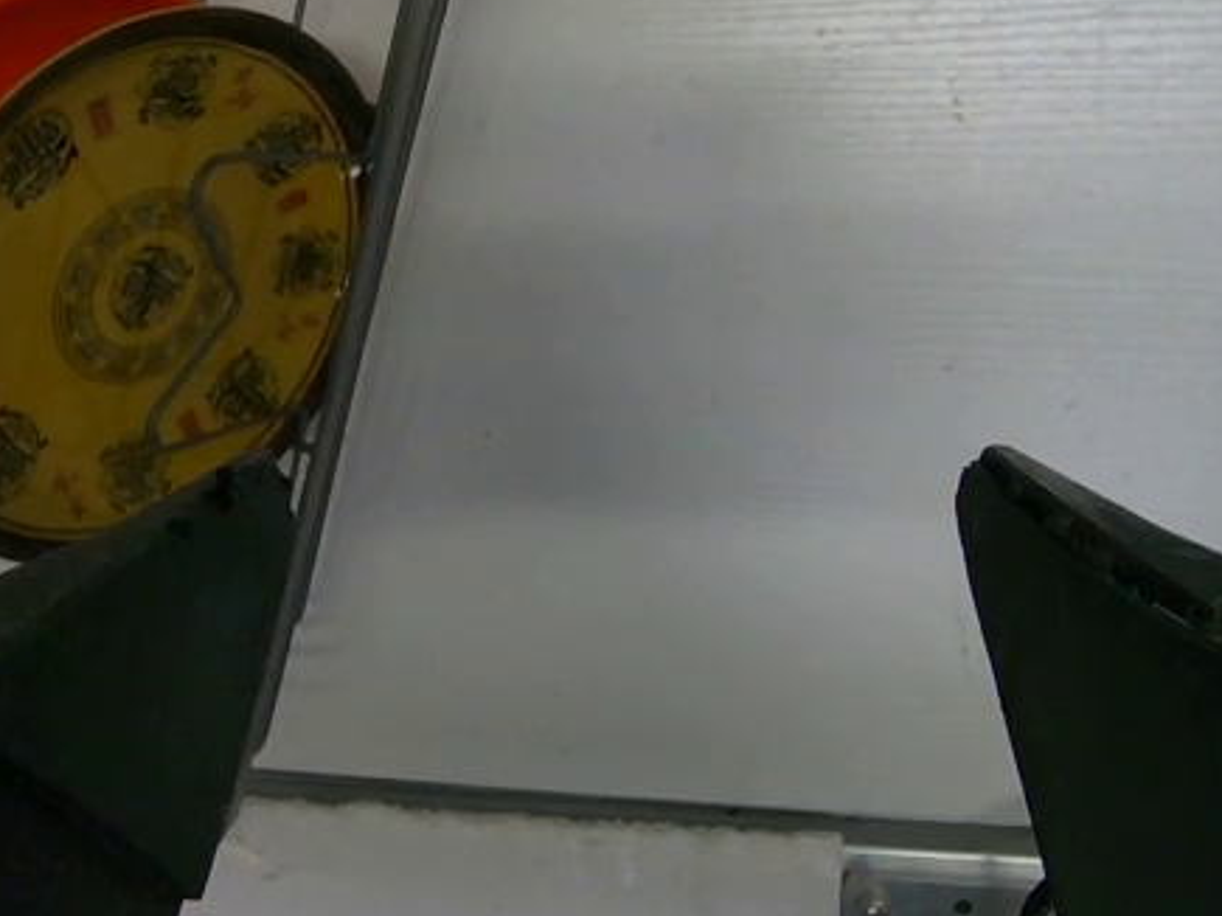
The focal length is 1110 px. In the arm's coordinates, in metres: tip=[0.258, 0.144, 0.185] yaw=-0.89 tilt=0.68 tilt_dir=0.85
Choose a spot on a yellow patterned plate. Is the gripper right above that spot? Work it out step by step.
Yellow patterned plate: pixel (119, 290)
Spot straight below the gripper: (711, 270)
Offset right in the image ≈ -0.144 m
Offset up in the image ≈ 0.003 m
Image right, in the arm's axes = (cos(yaw), sin(yaw)) = (cos(-0.89), sin(-0.89)) = (0.629, -0.777)
Image up, in the arm's axes = (-sin(yaw), cos(yaw)) = (0.777, 0.629)
Move = offset right × image right + offset up × image up = -0.144 × (0.629, -0.777) + 0.003 × (0.777, 0.629) = (-0.088, 0.114) m
Goal = tip + move = (0.258, 0.144) + (-0.088, 0.114) = (0.170, 0.258) m
Length of the move = √((-0.088)² + 0.114²) = 0.144 m
Lined up (within 0.02 m)? 0.144 ≥ 0.02, so no
